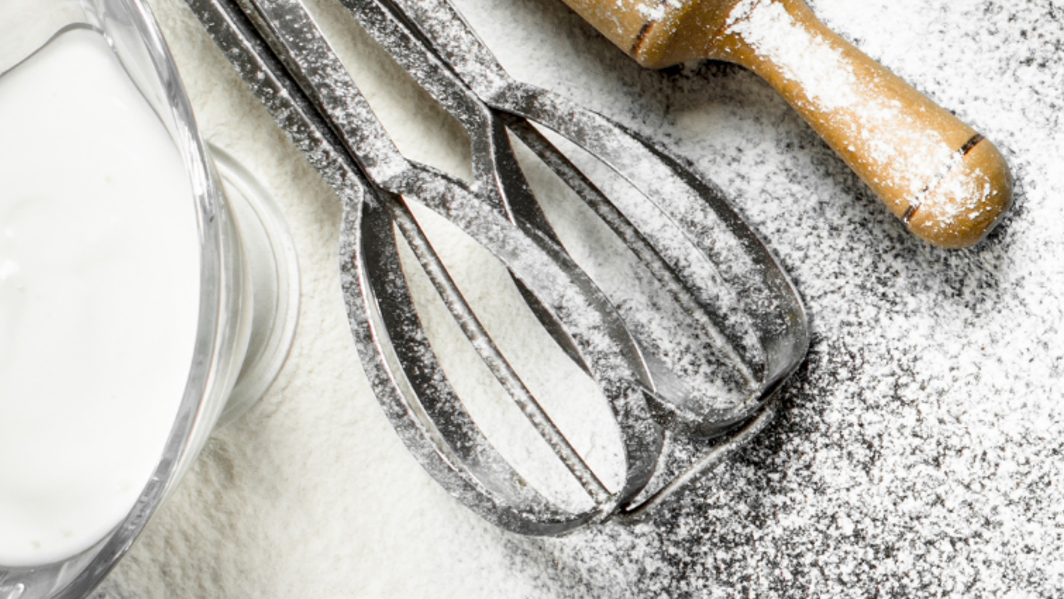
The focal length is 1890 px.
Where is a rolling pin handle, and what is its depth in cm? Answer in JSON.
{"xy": [870, 117], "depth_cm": 34.1}
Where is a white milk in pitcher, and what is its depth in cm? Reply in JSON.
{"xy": [34, 307], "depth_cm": 32.2}
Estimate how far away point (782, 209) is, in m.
0.367
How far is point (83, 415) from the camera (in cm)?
32.4
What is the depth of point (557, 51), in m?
0.371
